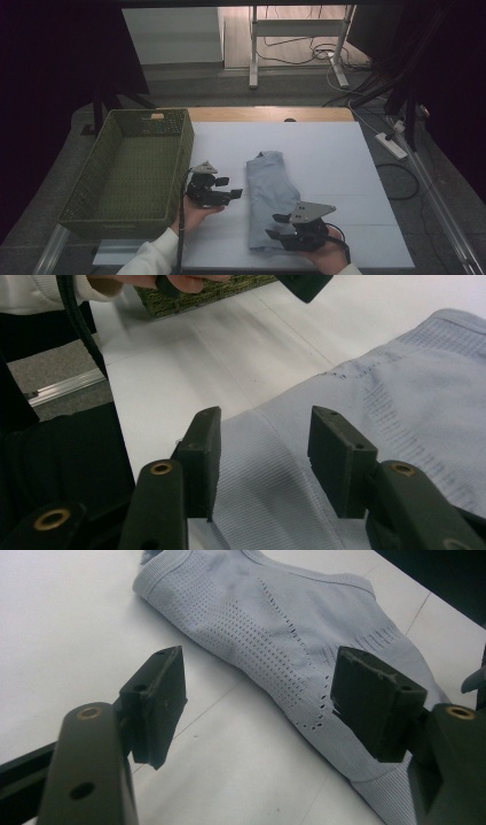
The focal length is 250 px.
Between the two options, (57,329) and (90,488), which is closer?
(90,488)

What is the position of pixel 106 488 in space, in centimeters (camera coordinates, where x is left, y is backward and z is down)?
(14.9, -27.3, 8.5)

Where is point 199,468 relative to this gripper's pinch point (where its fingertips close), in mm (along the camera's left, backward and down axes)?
(22, 39, 10)

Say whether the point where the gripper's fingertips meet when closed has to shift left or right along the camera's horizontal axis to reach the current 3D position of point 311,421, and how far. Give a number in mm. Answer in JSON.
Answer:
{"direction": "right", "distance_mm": 20}

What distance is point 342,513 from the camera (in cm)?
7.8

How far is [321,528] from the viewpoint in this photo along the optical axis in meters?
0.136

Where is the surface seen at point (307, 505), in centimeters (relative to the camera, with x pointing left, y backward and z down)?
(-3.7, -14.0, 5.3)

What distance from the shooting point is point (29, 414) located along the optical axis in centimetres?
41.7

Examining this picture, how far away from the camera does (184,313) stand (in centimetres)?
30.8

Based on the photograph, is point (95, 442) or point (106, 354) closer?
point (106, 354)

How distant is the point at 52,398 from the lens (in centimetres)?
113.4

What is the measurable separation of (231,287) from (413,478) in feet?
1.028

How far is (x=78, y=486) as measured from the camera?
27.0 centimetres

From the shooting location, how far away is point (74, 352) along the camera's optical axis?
4.342 feet

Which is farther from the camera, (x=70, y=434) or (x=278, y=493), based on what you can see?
(x=70, y=434)

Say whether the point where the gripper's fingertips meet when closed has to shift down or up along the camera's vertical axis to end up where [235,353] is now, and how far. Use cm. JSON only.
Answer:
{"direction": "up", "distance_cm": 6.8}

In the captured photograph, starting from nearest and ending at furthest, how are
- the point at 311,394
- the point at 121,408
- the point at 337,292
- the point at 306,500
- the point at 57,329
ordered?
1. the point at 306,500
2. the point at 311,394
3. the point at 121,408
4. the point at 337,292
5. the point at 57,329

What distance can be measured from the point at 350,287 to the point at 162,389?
275 mm

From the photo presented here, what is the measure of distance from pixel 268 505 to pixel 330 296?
0.278 metres

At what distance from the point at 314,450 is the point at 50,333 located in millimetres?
1331

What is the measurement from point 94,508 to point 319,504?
9.47 inches

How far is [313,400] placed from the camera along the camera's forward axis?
0.177 metres

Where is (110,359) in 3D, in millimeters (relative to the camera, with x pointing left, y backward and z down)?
(141, -265, -56)

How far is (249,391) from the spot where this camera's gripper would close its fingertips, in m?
0.119

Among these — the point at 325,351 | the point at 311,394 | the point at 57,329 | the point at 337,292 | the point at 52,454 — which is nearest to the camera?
the point at 311,394

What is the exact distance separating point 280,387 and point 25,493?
0.929 ft

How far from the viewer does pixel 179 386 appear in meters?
0.237
